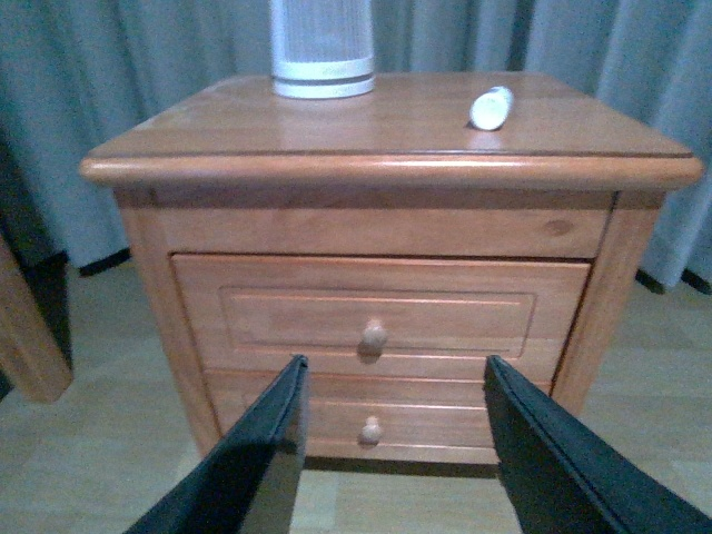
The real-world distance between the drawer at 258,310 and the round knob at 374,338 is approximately 12.0 centimetres.
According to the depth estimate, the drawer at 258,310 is 44.7 centimetres from the camera.
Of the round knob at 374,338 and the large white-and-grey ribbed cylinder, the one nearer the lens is the round knob.
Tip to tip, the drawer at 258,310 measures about 38.2 centimetres.
